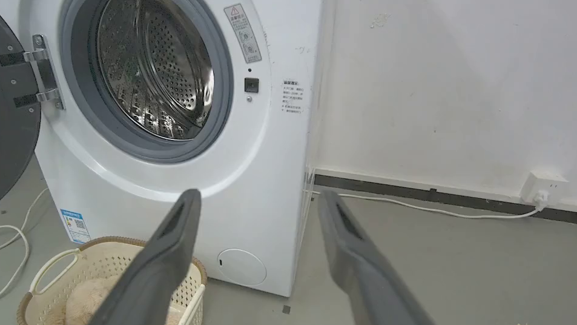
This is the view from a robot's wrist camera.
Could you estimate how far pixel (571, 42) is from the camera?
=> About 81.4 centimetres.
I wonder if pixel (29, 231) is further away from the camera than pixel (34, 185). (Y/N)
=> N.
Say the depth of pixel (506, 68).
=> About 86.3 centimetres.
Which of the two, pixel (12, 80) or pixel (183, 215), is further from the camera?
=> Pixel (12, 80).
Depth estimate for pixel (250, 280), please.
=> About 64.8 centimetres.
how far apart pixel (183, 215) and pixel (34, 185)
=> About 130.7 centimetres.
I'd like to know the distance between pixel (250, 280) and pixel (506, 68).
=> About 86.4 centimetres.
